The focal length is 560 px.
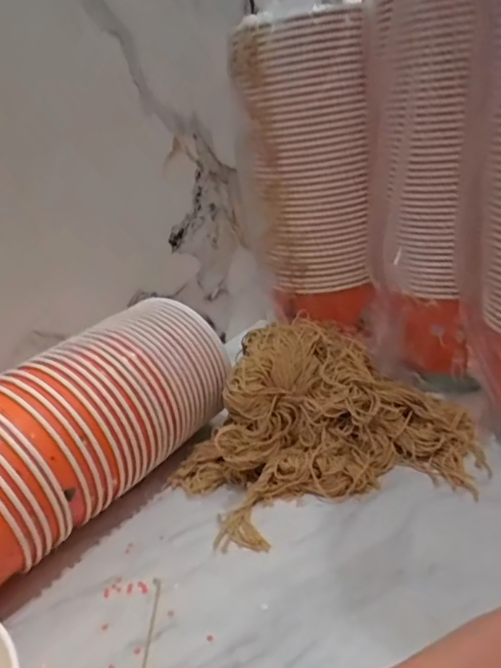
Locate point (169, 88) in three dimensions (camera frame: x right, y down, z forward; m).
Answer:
(-0.115, -0.348, 0.808)

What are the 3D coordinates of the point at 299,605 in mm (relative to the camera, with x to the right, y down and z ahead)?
(39, 215, 441)

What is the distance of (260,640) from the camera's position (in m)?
0.418

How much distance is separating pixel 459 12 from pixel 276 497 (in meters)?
0.492

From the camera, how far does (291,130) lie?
0.648m

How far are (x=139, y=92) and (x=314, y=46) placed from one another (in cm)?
23.3

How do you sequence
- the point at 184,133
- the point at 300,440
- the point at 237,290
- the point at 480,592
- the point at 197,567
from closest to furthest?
1. the point at 480,592
2. the point at 197,567
3. the point at 300,440
4. the point at 184,133
5. the point at 237,290

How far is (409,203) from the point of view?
0.624m

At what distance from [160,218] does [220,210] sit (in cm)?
12.6

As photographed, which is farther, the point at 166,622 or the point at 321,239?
the point at 321,239

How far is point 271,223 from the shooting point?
69.3cm

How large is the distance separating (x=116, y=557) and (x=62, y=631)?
0.255 ft

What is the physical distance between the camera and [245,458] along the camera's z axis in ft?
1.836

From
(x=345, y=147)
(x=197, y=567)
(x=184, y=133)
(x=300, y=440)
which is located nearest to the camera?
(x=197, y=567)

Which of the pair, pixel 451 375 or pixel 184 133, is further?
pixel 184 133

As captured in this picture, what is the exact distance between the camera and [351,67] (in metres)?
0.623

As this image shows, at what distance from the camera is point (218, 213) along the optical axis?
868 millimetres

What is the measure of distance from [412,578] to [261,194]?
18.00 inches

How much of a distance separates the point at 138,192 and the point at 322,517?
480 millimetres

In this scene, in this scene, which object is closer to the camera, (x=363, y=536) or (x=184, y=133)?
(x=363, y=536)

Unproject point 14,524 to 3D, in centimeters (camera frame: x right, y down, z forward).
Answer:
(-18.6, 15.0, 44.3)

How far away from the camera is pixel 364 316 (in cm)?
72.8

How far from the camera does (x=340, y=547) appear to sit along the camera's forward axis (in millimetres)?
486
